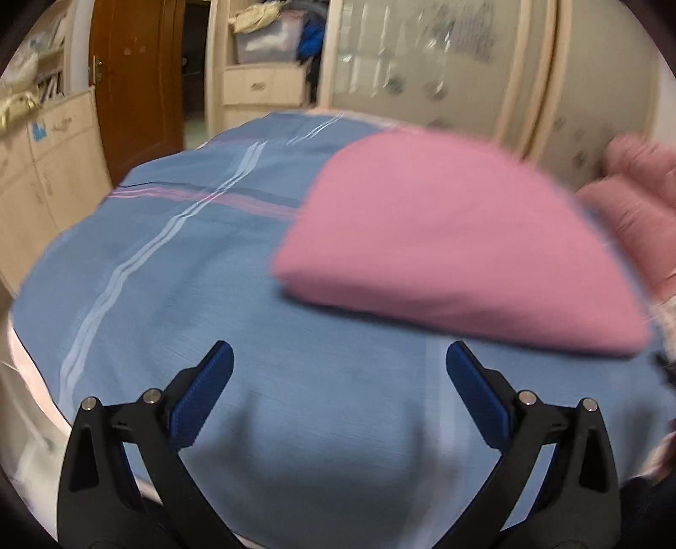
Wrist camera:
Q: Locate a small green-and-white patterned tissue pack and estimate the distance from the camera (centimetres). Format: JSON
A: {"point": null, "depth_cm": null}
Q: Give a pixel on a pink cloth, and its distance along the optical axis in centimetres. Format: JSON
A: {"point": [444, 249], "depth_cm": 20.4}
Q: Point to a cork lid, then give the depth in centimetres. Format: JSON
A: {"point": null, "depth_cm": null}
